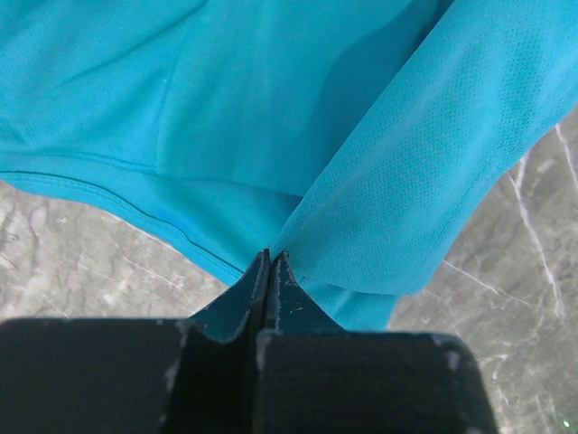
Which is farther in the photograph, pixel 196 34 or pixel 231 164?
pixel 231 164

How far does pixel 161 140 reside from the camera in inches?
6.84

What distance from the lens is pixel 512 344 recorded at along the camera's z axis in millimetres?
242

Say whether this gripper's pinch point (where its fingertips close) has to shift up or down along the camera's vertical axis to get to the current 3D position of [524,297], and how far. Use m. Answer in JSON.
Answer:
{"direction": "down", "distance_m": 0.033}

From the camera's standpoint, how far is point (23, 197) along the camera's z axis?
0.20 meters

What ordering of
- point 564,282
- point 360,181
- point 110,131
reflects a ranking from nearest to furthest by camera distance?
point 360,181, point 110,131, point 564,282

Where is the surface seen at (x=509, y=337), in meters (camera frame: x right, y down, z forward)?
(0.152, 0.081, 0.240)

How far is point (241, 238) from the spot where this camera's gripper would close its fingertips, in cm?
5.4

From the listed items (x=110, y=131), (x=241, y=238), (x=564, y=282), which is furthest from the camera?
(x=564, y=282)

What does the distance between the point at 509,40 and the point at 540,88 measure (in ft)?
0.08

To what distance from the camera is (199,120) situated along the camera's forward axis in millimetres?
172

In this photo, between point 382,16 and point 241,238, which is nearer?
point 382,16

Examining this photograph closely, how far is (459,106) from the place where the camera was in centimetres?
14.6

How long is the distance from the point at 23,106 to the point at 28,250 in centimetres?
9.0

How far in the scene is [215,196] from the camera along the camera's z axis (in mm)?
190

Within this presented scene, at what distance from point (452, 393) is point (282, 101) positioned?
0.16 meters

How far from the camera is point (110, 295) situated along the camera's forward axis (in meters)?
0.22

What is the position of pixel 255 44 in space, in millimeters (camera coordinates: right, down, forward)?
(-15, -78, 158)

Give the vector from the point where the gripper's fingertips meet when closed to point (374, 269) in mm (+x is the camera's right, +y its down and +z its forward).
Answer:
(47, 6, 19)

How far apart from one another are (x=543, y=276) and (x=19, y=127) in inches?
11.96

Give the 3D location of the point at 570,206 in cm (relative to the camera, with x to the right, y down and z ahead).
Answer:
(16.0, -0.7, 19.8)

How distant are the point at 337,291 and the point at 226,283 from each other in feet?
0.22

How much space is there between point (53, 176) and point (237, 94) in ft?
0.35

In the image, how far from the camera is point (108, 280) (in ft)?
0.72

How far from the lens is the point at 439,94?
143 millimetres

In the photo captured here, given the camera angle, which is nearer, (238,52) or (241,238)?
(238,52)

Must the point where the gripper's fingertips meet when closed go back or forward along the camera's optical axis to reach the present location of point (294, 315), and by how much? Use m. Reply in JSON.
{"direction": "back", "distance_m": 0.066}
